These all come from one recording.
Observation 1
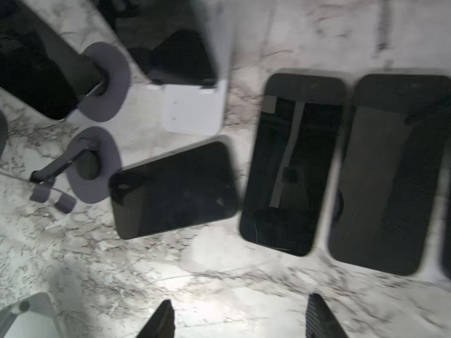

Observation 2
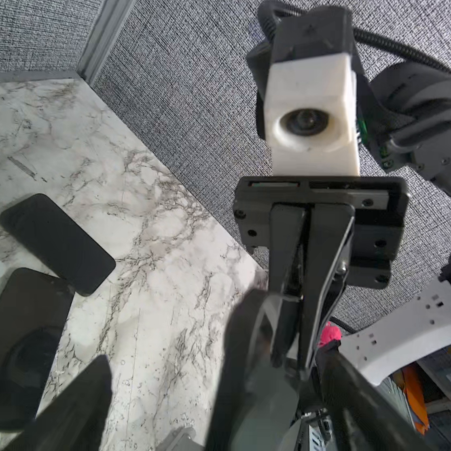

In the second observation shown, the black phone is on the left.
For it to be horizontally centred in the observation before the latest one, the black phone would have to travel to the left.
